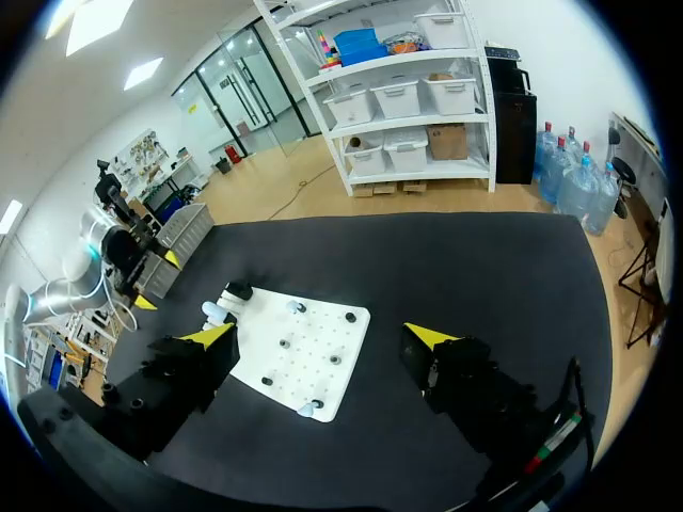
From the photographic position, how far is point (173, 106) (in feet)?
9.928

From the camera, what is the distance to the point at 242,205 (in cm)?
256.6

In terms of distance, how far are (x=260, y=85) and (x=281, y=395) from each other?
151.41 inches

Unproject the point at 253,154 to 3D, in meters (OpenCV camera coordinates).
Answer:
(-1.467, -1.873, 4.025)

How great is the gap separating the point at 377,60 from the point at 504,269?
1.306m

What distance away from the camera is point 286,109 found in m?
3.096

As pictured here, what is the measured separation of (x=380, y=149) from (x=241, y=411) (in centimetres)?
158.7

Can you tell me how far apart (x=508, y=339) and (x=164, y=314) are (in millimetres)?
703

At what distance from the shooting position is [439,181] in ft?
5.113

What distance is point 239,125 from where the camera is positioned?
139.52 inches

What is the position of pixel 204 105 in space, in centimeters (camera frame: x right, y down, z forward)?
(-232.6, -271.6, 314.9)

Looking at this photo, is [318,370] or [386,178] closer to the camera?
[318,370]

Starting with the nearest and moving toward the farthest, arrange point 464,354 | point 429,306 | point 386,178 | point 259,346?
1. point 464,354
2. point 429,306
3. point 259,346
4. point 386,178

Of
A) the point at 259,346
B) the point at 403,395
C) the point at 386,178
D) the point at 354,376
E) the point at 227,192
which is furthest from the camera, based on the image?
the point at 227,192

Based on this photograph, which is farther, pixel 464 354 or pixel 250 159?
pixel 250 159

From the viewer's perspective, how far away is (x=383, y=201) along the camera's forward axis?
1.661 meters

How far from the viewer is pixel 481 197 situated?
1.290 m

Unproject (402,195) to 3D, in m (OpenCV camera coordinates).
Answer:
(0.569, -0.403, 1.617)

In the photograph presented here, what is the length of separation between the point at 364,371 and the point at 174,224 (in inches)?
33.66

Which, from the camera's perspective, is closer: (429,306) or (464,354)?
(464,354)

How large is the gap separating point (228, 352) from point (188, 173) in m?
4.796

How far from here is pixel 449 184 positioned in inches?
59.01

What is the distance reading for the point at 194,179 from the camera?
3.814 metres
